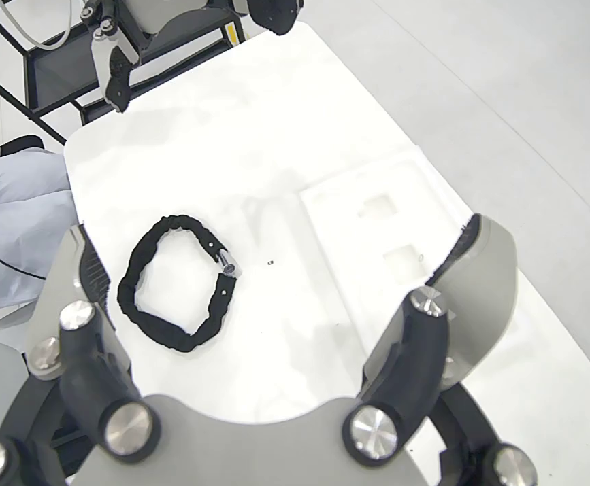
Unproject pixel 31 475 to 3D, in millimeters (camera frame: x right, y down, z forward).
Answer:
(-56, 51, 65)

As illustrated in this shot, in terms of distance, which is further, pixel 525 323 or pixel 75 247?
pixel 525 323

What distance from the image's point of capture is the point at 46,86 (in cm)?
98.6

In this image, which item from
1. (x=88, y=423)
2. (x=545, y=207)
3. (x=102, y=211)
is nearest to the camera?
(x=88, y=423)

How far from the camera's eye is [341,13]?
159.8 centimetres

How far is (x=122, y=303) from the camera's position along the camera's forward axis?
50.0 centimetres

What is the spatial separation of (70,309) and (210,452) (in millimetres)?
53

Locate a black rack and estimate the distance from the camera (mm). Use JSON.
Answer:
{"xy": [43, 66], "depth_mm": 1032}

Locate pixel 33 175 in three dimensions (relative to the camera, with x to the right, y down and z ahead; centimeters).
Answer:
(-65.2, -16.4, 71.8)

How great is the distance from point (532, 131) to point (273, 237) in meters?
1.28

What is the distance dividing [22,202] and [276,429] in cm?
90.8

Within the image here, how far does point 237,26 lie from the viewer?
1037 millimetres

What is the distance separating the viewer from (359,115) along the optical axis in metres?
0.59

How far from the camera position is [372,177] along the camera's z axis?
20.44 inches

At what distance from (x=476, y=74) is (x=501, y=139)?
34.2 cm

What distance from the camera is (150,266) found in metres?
0.54

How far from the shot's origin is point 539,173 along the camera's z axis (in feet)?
3.98

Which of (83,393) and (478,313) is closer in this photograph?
(83,393)

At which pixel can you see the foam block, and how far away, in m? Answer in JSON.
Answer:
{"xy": [376, 215], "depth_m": 0.504}
